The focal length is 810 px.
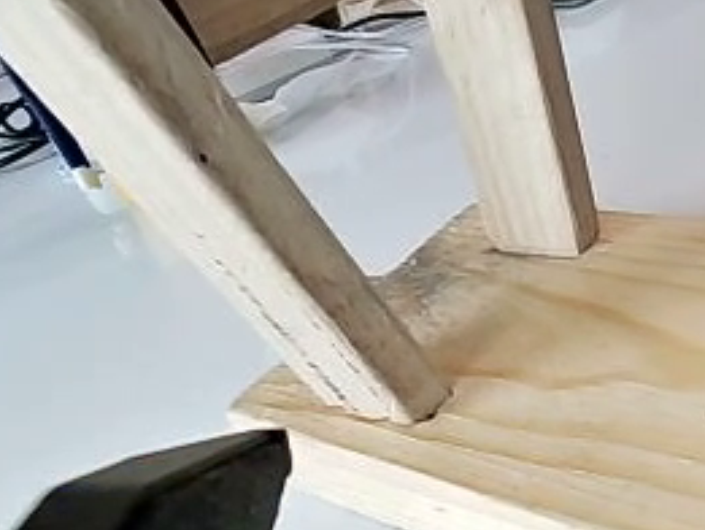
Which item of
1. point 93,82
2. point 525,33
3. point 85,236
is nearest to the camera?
point 93,82

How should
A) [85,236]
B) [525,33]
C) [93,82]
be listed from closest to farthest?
[93,82] < [525,33] < [85,236]

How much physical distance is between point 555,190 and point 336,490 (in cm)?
11.2

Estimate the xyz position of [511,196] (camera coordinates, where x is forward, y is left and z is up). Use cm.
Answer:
(26.2, -5.1, 2.2)

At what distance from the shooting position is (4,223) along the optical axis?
2.050ft

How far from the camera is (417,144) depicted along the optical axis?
1.586 feet

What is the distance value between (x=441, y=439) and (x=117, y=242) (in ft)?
1.139

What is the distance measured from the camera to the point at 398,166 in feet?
1.518

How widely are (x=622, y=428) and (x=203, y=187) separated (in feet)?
0.349

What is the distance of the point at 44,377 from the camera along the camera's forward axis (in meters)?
0.381

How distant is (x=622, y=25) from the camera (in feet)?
1.805

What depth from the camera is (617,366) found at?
0.203 metres

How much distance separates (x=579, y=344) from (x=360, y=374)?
61mm

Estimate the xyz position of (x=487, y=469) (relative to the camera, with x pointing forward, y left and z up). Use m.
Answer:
(0.187, -0.031, -0.048)

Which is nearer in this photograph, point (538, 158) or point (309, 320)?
point (309, 320)

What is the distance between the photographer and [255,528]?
0.296ft

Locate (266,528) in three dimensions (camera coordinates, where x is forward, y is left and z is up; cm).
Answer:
(9.3, 1.0, -3.0)

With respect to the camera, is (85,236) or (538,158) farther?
(85,236)

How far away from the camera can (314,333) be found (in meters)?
0.200

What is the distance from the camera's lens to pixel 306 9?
0.209 meters

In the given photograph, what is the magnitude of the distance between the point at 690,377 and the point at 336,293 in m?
0.088

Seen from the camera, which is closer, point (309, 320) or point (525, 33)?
point (309, 320)

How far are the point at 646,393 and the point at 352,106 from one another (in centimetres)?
42.9
